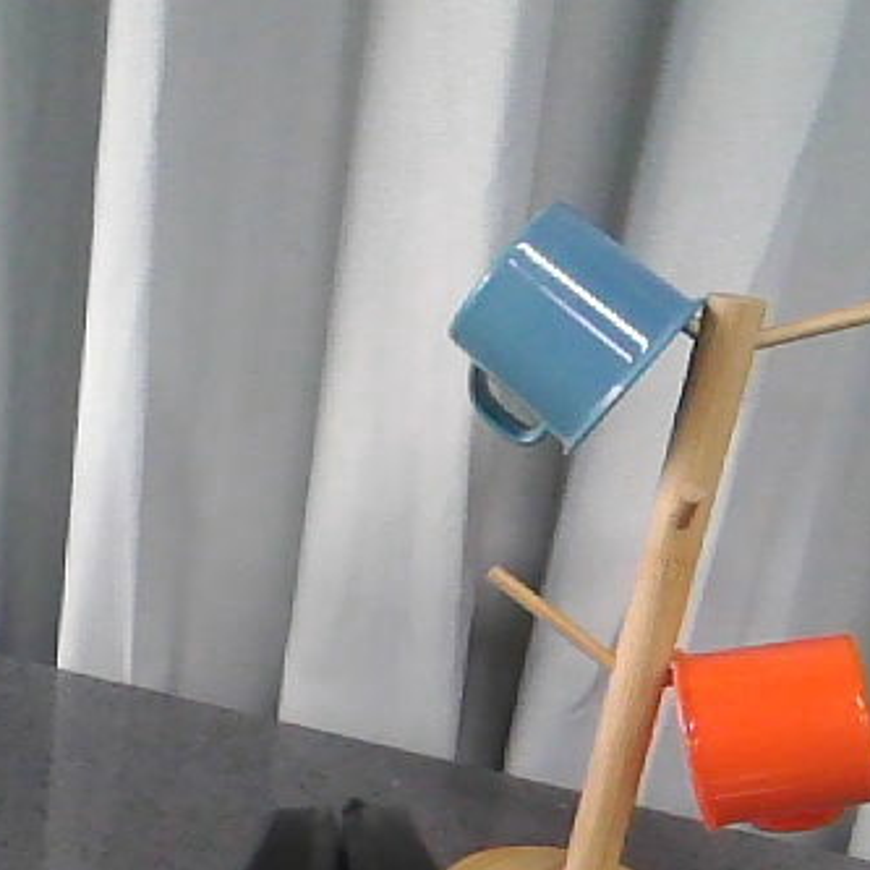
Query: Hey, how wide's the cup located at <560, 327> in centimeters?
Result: 8.6 cm
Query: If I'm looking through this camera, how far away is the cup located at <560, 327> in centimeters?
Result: 47.4 cm
